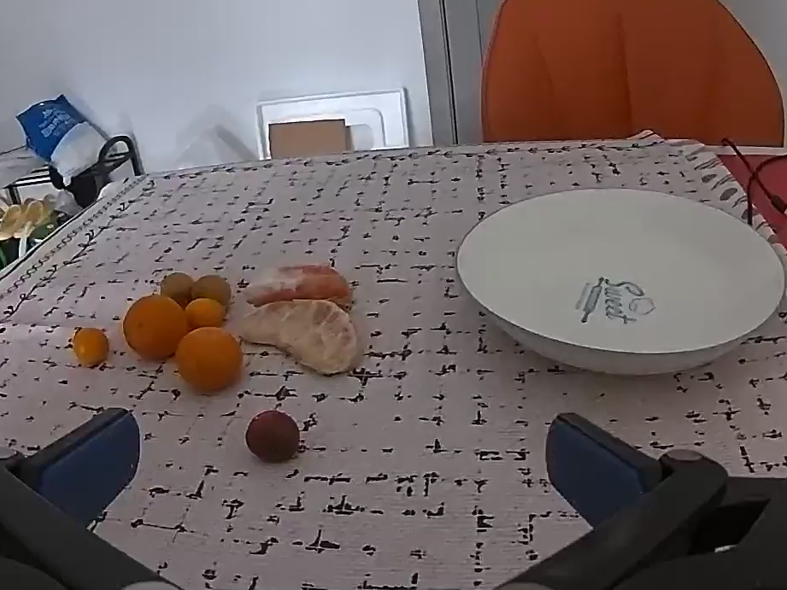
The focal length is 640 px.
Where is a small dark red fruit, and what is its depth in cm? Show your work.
Location: (271, 437)
Edge pixels: (245, 436), (299, 436)
Span in the image = 299 - 245 = 54 px
True span ~ 2.7 cm
Distance from the camera = focal length * true span / span in the image = 640 * 2.7 / 54 = 32.0 cm
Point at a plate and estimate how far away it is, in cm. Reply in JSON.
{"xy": [599, 279], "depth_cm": 39.9}
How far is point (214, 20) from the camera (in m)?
1.873
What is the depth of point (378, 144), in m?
1.930
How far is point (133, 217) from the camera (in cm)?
64.3
